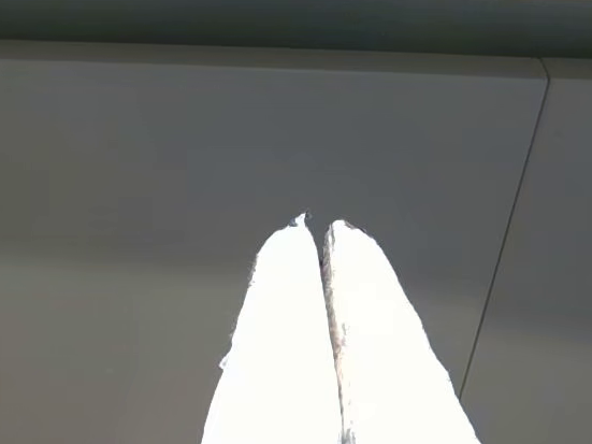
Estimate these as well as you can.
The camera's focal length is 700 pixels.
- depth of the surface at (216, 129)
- 276 mm.
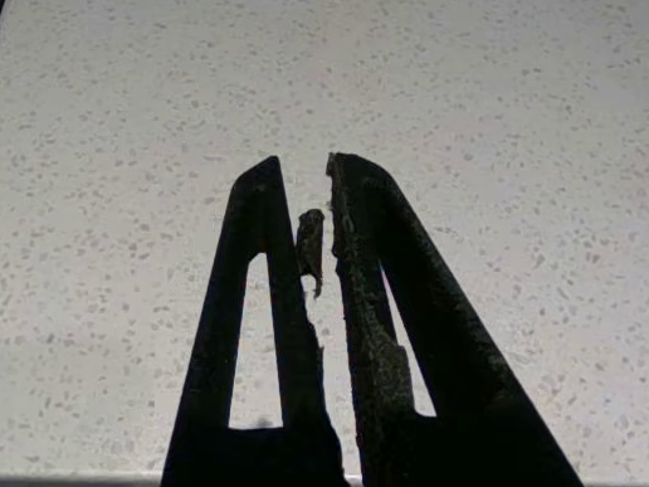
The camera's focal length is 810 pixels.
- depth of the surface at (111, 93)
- 350 mm.
